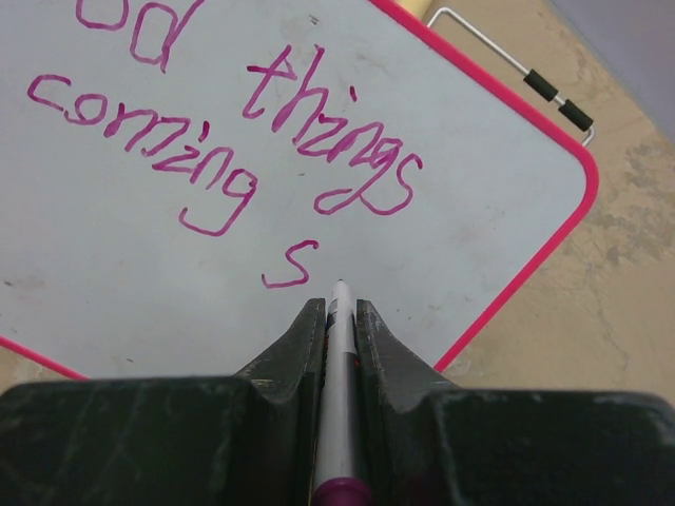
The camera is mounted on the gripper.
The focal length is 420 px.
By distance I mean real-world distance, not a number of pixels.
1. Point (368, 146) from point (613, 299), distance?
roughly 12.6 in
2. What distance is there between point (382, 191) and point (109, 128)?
roughly 5.3 in
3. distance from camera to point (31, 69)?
roughly 7.4 in
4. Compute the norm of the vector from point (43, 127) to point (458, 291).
roughly 8.6 in
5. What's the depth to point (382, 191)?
roughly 7.8 in
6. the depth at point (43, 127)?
roughly 7.8 in
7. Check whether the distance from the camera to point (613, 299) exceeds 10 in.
yes
